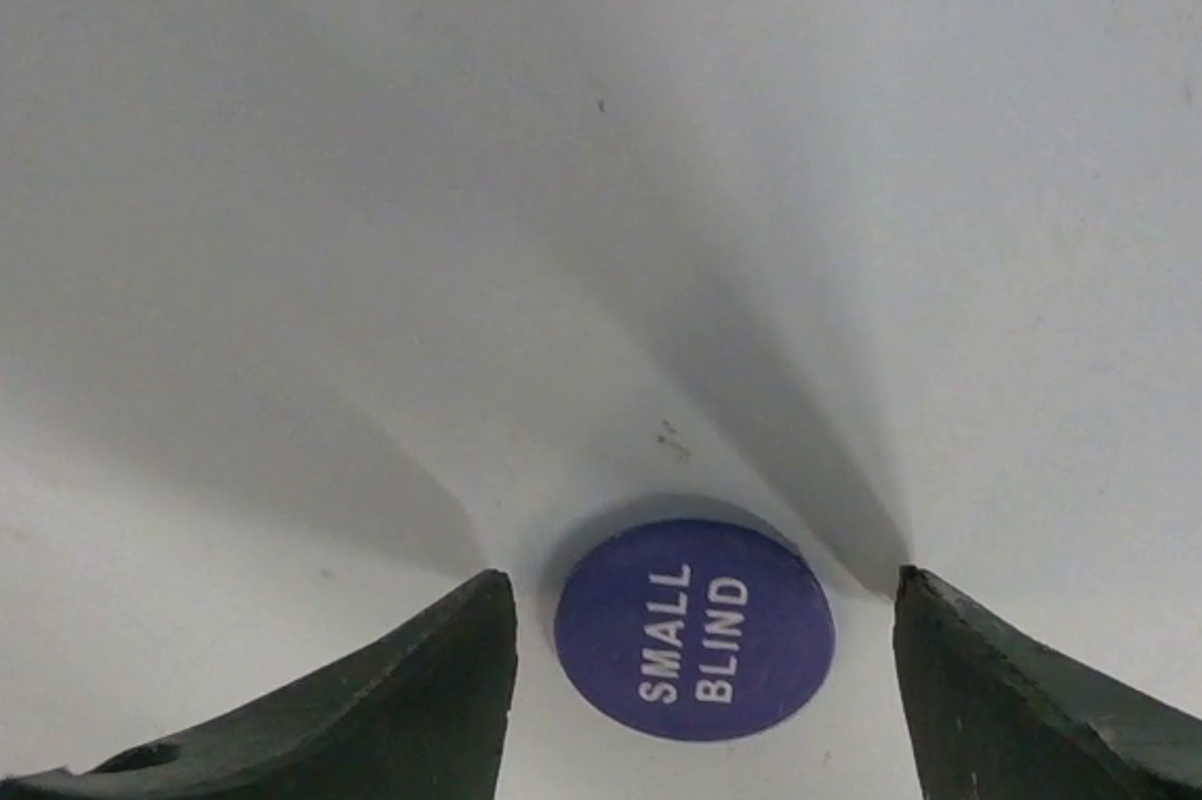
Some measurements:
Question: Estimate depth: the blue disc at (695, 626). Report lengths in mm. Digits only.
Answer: 153

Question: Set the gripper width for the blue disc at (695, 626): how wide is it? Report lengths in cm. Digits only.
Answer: 4.7

